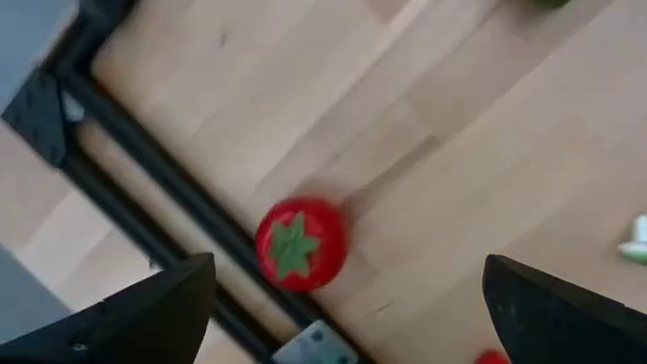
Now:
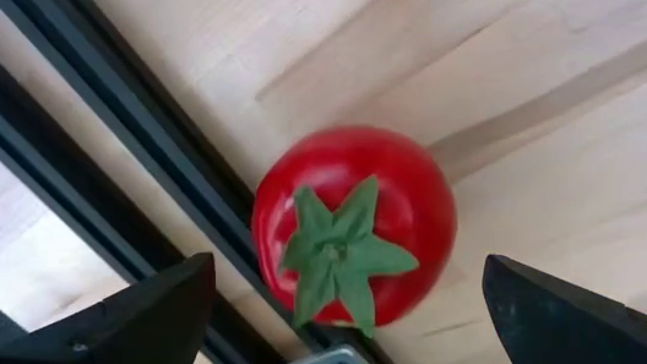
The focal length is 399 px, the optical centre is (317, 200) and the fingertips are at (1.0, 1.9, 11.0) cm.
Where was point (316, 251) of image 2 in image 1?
[283, 247]
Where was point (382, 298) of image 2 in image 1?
[313, 265]
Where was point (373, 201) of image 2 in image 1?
[302, 222]
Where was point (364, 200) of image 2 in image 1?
[299, 221]
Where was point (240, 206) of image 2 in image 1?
[250, 243]
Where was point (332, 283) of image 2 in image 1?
[291, 261]
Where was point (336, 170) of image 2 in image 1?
[288, 213]
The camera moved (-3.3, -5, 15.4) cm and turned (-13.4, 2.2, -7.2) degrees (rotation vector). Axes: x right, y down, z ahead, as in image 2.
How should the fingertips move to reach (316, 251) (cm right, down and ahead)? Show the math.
In image 1: (283, 247)
Lens distortion: small
Corrected for the turn = (283, 247) rotated by (13.4, -2.2, 7.2) degrees = (268, 148)
Shift in y = 148 − 251 = -103 px
Pixels from centre = 148 − 200 = -52 px
Depth = (focal length × move down − pixels from centre × move ahead) / shift = (399 × (-5) − (-52) × 15.4) / (-103) = (-1995 − (-800.8)) / (-103) = -1194.2 / (-103) = 11.6 cm
Right of the camera = (x − centre x) × depth / focal length = (316 − 317) × 11.6 / 399 = 0.0 cm
Down from the camera = (y − centre y) × depth / focal length = (251 − 200) × 11.6 / 399 = 1.5 cm
From the fingertips = (right, down, depth) − fingertips = (0.0, 1.5, 11.6) − (1.0, 1.9, 11.0) = (-1.0, -0.4, 0.6) cm
Between the fingers? maybe
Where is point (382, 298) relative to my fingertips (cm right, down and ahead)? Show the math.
In image 1: (313, 265)
Lens distortion: small
Corrected for the turn = (313, 265) rotated by (13.4, -2.2, 7.2) degrees = (296, 169)
Shift in y = 169 − 298 = -129 px
Pixels from centre = 169 − 200 = -31 px
Depth = (focal length × move down − pixels from centre × move ahead) / shift = (399 × (-5) − (-31) × 15.4) / (-129) = (-1995 − (-477.4)) / (-129) = -1517.6 / (-129) = 11.8 cm
Right of the camera = (x − centre x) × depth / focal length = (382 − 317) × 11.8 / 399 = 1.9 cm
Down from the camera = (y − centre y) × depth / focal length = (298 − 200) × 11.8 / 399 = 2.9 cm
From the fingertips = (right, down, depth) − fingertips = (1.9, 2.9, 11.8) − (1.0, 1.9, 11.0) = (0.9, 1.0, 0.8) cm
Between the fingers? maybe
